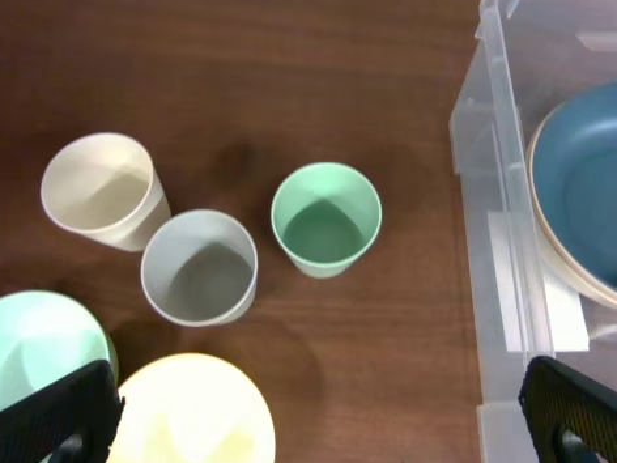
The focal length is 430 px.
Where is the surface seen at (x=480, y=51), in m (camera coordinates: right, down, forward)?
(0.132, -0.138, 0.319)

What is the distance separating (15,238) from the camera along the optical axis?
37.9cm

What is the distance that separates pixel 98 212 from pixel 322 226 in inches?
7.35

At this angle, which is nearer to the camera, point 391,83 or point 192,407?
point 192,407

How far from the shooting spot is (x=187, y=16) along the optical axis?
0.467 m

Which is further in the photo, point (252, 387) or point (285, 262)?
point (285, 262)

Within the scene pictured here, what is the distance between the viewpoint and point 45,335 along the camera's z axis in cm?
34.8

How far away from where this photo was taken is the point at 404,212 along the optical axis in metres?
0.389

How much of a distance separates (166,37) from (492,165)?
0.360m

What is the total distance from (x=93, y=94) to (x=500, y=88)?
1.241ft

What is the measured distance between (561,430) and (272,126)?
0.378 meters

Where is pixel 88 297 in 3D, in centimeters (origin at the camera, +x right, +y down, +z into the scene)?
(-18.5, 5.5, 36.2)

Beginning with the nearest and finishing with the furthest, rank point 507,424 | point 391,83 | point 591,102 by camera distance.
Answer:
point 507,424, point 591,102, point 391,83

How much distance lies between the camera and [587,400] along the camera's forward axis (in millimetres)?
72

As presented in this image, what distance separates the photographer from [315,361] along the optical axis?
0.345 meters

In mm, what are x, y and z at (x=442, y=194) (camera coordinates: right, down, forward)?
(126, -35, 396)

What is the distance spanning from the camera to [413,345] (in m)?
0.349

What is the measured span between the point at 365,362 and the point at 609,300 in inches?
7.33

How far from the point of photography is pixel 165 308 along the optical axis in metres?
0.290

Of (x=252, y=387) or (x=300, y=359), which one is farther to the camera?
(x=300, y=359)

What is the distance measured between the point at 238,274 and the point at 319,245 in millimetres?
74

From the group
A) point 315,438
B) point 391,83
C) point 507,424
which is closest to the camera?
point 507,424

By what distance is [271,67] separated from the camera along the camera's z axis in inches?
17.48
